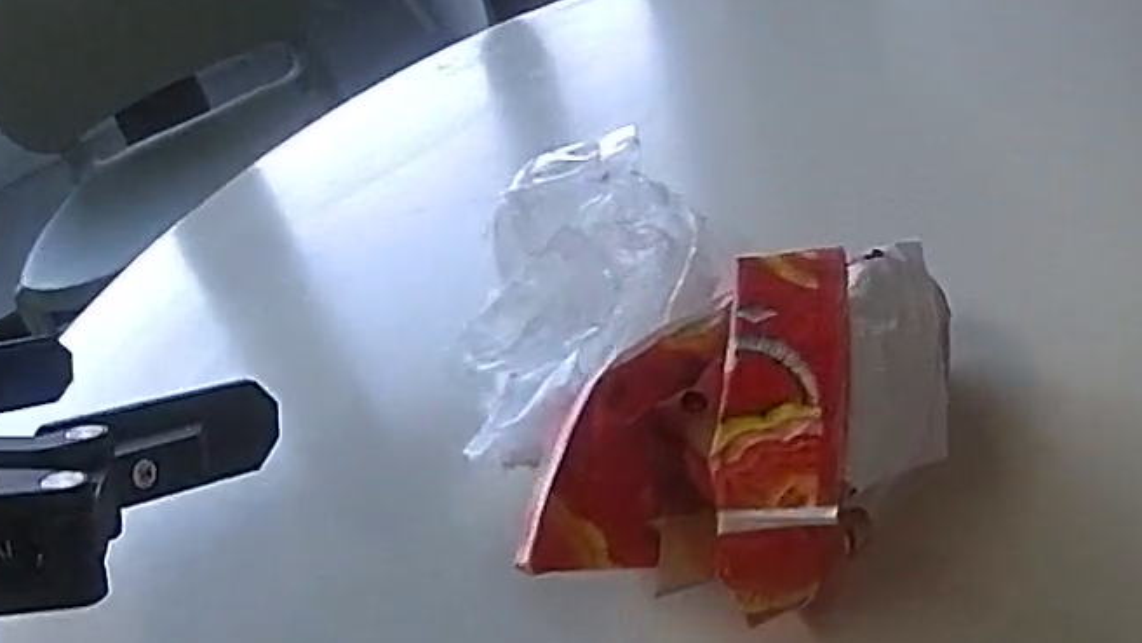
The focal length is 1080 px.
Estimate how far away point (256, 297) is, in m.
0.39
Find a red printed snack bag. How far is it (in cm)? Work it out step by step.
Location: (782, 382)
Edge pixels: (776, 614), (780, 253)
Span in the image = sqrt((780 - 776)^2 + (614 - 253)^2) = 361 px
Physical span ≈ 7.7 cm
Depth = focal length * physical span / span in the image = 1080 * 7.7 / 361 = 23.0 cm
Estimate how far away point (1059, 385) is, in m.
0.28
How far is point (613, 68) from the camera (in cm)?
46.6
